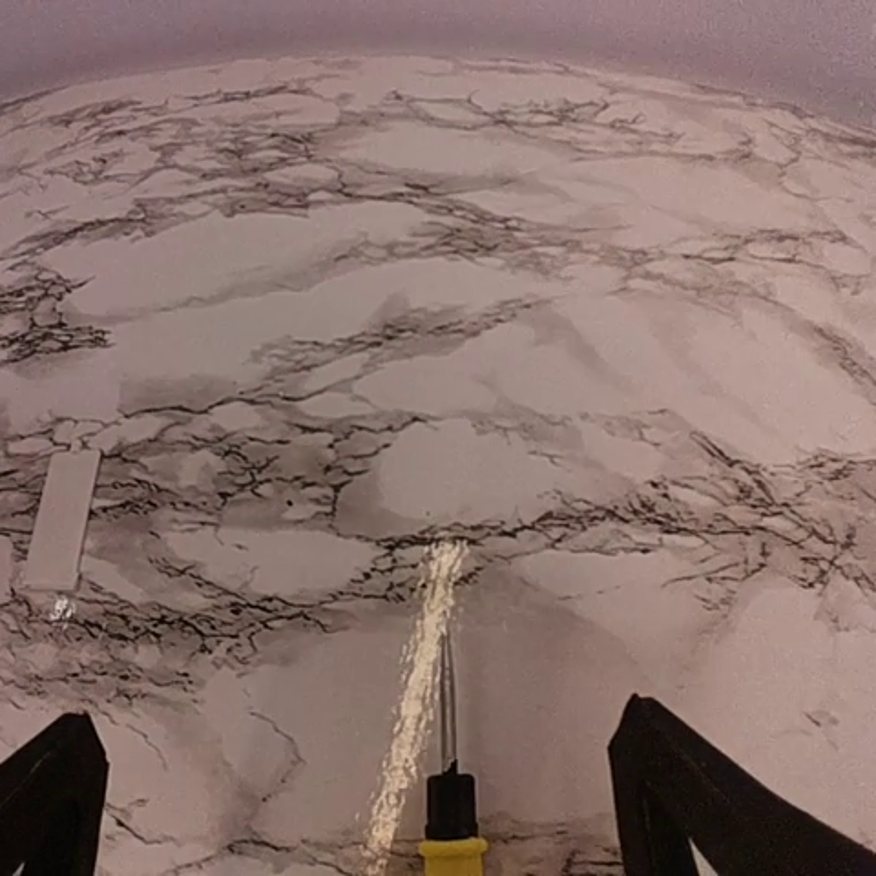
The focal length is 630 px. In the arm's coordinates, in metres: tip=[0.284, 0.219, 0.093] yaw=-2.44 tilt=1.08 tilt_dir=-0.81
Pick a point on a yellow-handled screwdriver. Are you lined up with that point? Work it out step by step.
Yellow-handled screwdriver: pixel (453, 849)
Where the gripper would land, going straight down: (391, 780)
Offset right in the picture ≈ 0.017 m
Offset up in the picture ≈ -0.021 m
Picture right, in the arm's axes = (cos(yaw), sin(yaw)) = (cos(-2.44), sin(-2.44)) = (-0.764, -0.645)
Picture up, in the arm's axes = (-sin(yaw), cos(yaw)) = (0.645, -0.764)
Move = offset right * picture right + offset up * picture up = 0.017 * (-0.764, -0.645) + (-0.021) * (0.645, -0.764) = (-0.027, 0.005) m
New position = tip + move = (0.284, 0.219) + (-0.027, 0.005) = (0.257, 0.224) m
Distance to move = sqrt((-0.027)^2 + 0.005^2) = 0.027 m
Lined up (within 0.02 m)? 0.027 >= 0.02, so no
